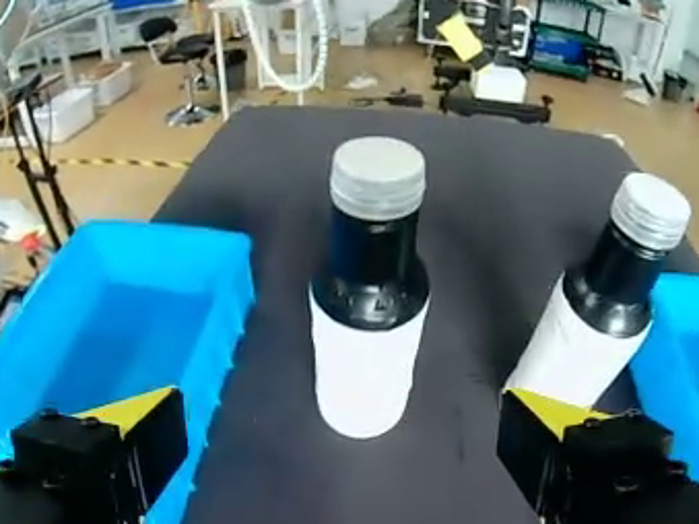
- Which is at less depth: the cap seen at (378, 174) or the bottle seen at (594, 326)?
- Between the bottle seen at (594, 326) and the cap seen at (378, 174), the nearer to the camera turns out to be the cap.
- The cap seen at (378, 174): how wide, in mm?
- A grasp on the cap seen at (378, 174) requires a jaw opening of about 37 mm.
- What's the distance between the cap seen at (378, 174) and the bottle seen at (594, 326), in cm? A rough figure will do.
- The segment joining the cap seen at (378, 174) and the bottle seen at (594, 326) has a length of 14 cm.
